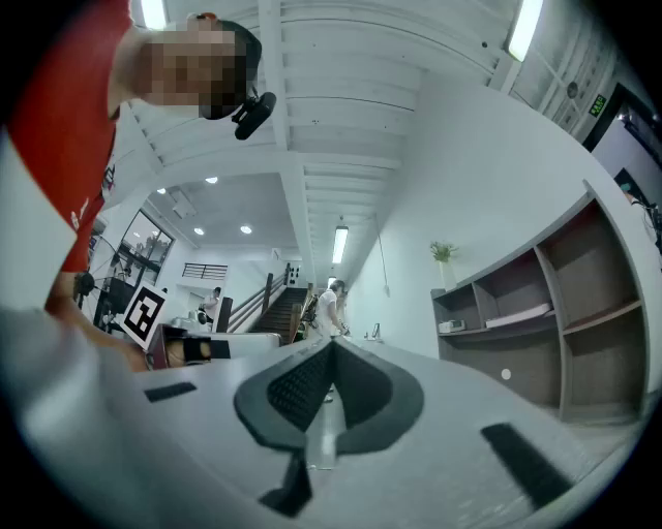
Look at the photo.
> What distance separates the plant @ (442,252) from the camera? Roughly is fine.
0.8 meters
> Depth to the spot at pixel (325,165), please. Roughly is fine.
1.7 meters
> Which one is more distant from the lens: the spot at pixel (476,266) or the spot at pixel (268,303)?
the spot at pixel (268,303)
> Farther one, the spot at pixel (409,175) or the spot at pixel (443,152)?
the spot at pixel (409,175)
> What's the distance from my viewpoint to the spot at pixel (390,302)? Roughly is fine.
1.8 meters
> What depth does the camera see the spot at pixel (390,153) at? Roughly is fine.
1.5 meters
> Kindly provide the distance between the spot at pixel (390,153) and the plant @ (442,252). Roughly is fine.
1.3 meters
